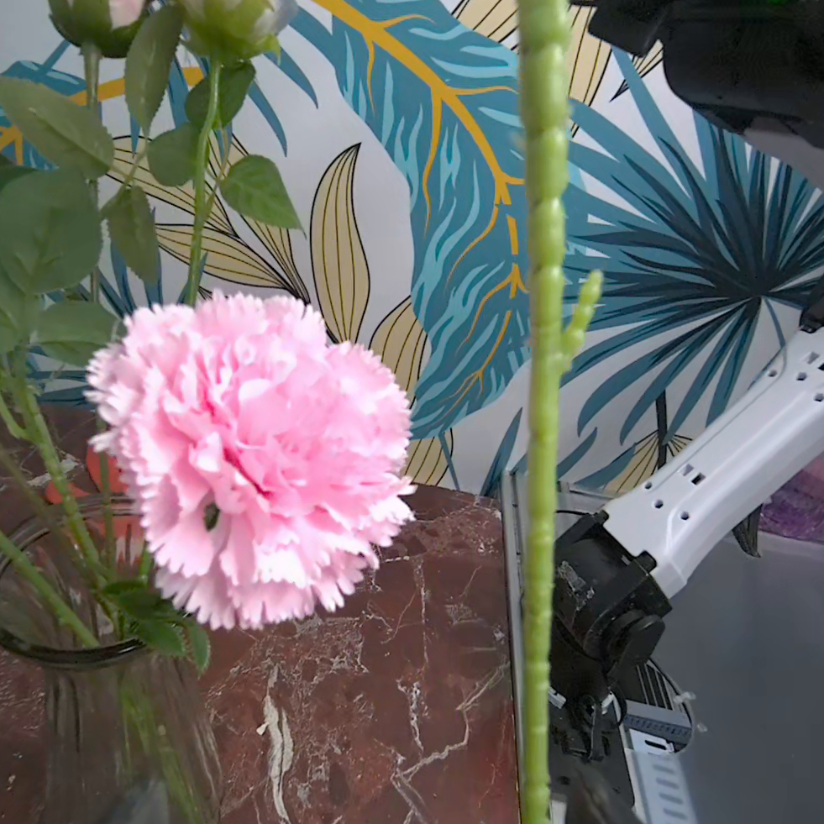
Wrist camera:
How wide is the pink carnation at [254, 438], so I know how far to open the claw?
6.3 cm

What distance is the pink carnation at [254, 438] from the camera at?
11.4 cm

